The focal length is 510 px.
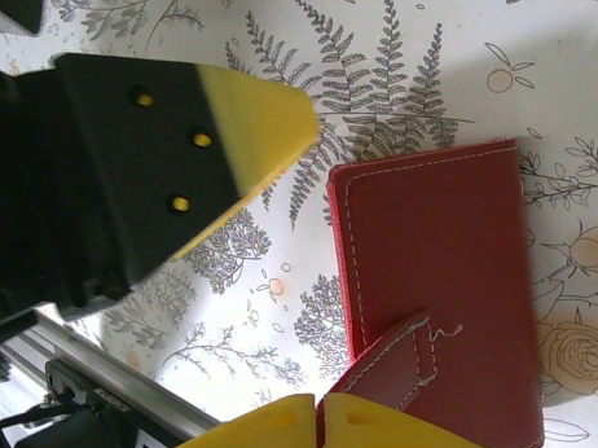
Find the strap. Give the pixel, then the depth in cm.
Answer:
(403, 359), 13.5 cm

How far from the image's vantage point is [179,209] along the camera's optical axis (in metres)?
0.130

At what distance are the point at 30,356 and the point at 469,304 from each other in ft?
1.562

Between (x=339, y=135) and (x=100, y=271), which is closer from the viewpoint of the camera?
(x=100, y=271)

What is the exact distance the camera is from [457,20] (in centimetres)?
17.6

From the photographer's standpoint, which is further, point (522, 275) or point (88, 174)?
point (522, 275)

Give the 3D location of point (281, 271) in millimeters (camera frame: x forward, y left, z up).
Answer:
(255, 9, -24)

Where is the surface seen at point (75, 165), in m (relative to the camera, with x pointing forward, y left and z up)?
(0.129, 0.056, 0.015)

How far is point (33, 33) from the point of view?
0.164 m

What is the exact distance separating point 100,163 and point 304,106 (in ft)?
0.194

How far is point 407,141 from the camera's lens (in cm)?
19.7

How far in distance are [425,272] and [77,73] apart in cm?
10.6

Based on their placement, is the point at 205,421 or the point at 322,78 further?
the point at 205,421

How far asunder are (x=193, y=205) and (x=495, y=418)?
4.63 inches

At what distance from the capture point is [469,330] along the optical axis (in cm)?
15.5

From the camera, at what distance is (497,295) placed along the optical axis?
0.528ft

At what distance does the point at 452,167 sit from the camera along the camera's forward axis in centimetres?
15.2

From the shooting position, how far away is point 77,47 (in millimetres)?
335
